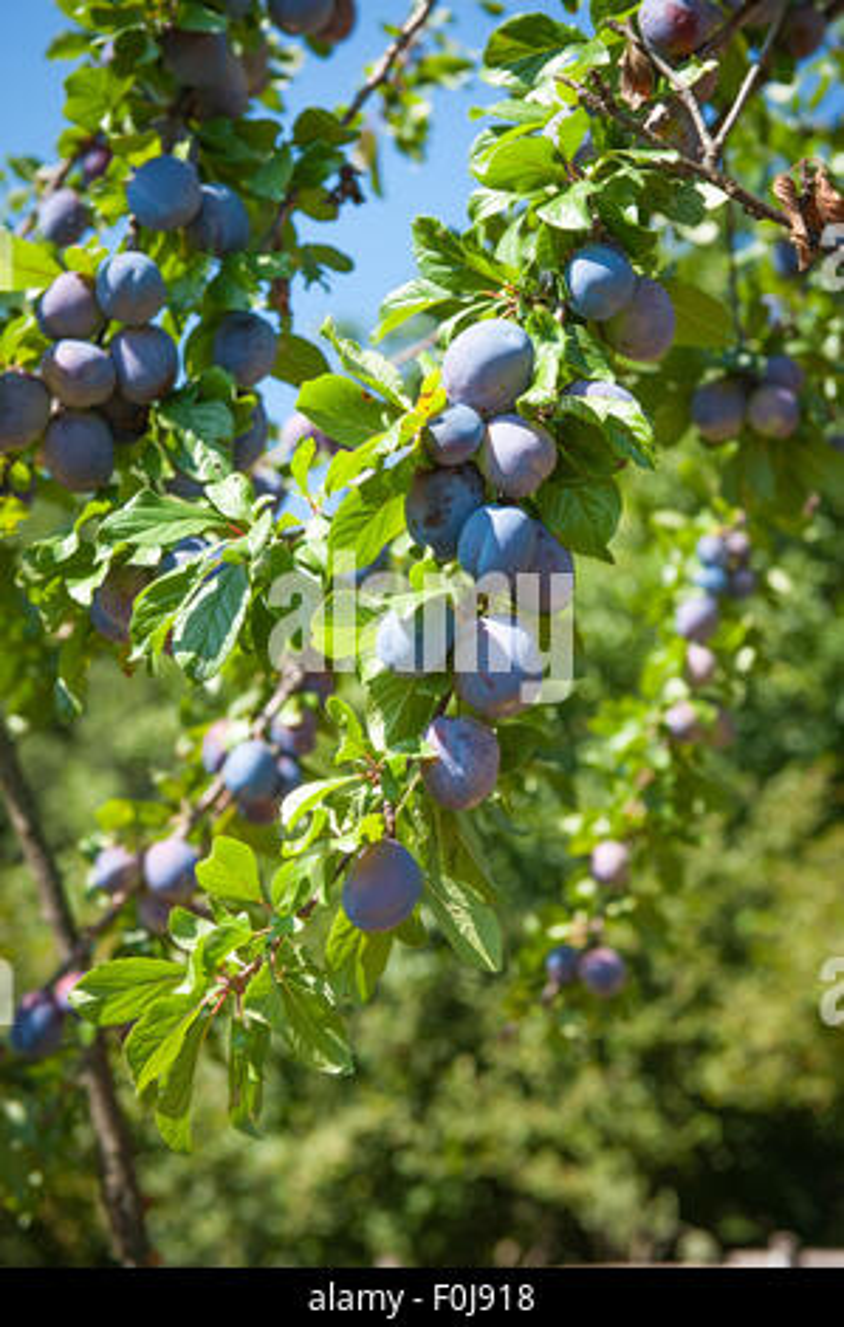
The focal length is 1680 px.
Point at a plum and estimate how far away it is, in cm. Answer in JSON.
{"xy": [498, 667], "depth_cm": 61.9}
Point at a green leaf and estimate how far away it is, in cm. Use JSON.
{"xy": [179, 1091], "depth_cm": 64.8}
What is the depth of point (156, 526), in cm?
68.3
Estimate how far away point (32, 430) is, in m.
0.799
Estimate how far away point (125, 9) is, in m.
0.874
